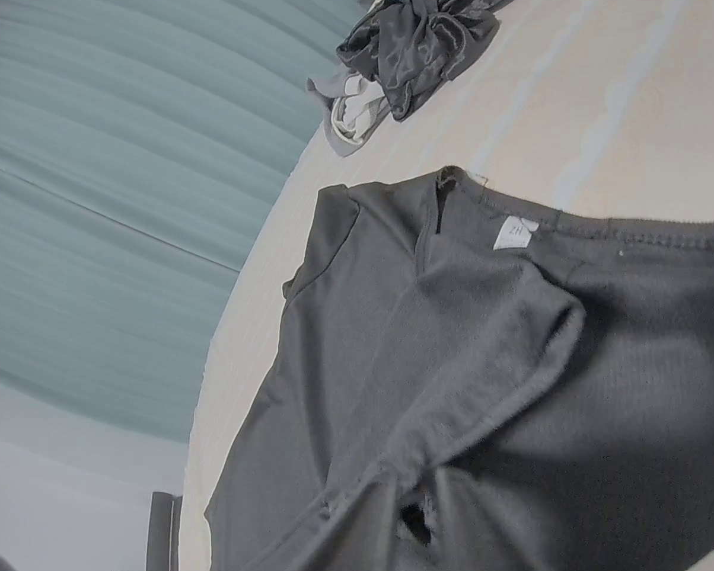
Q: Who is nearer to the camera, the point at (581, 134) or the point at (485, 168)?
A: the point at (581, 134)
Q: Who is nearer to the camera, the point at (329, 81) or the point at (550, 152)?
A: the point at (550, 152)
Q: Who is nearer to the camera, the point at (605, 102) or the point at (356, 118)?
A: the point at (605, 102)
